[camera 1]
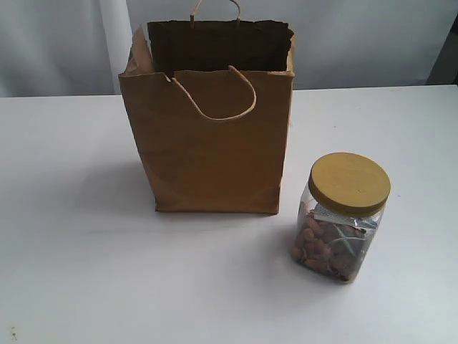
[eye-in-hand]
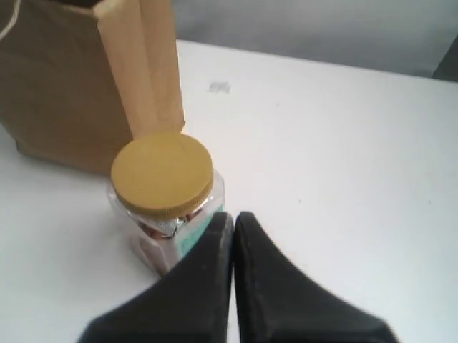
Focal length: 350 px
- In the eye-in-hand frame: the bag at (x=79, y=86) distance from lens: 0.378 m.
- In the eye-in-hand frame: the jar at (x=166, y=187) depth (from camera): 0.316 m.
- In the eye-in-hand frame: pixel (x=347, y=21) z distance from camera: 0.734 m.
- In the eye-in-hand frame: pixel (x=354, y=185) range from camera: 0.515 m.
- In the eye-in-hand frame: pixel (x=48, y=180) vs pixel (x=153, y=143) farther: Pixel (x=48, y=180).
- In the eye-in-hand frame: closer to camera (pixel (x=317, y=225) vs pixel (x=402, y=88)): Pixel (x=317, y=225).
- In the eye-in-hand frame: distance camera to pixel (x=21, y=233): 0.459 m.
